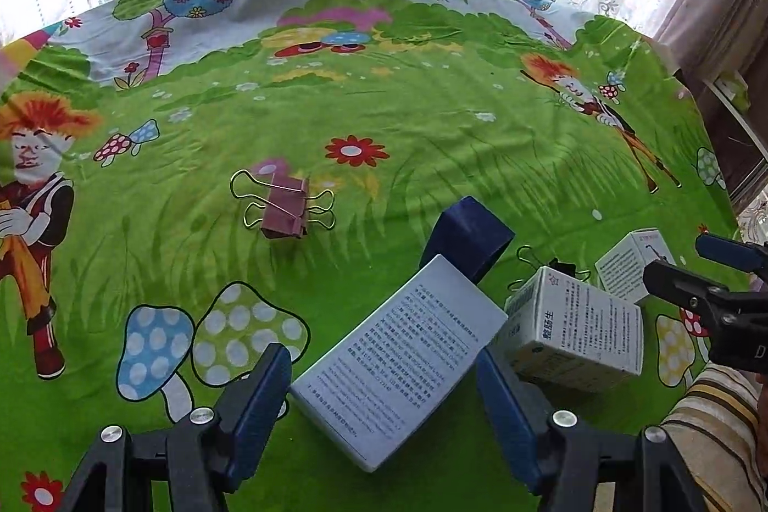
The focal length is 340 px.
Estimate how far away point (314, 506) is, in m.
0.114
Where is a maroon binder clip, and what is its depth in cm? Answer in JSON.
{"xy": [289, 209], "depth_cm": 16.5}
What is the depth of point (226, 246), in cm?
17.0
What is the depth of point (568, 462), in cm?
5.7
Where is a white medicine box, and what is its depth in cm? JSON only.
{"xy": [574, 335], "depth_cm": 12.8}
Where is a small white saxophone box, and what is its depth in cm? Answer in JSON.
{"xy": [634, 258], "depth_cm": 16.5}
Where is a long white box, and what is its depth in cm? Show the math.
Position in the image: (399, 363)
Edges: (362, 321), (443, 402)
Span in pixels = sqrt((443 - 362)^2 + (402 - 321)^2) = 115 px
True span: about 4.2 cm
Depth = focal length * true span / span in pixels = 340 * 4.2 / 115 = 12.4 cm
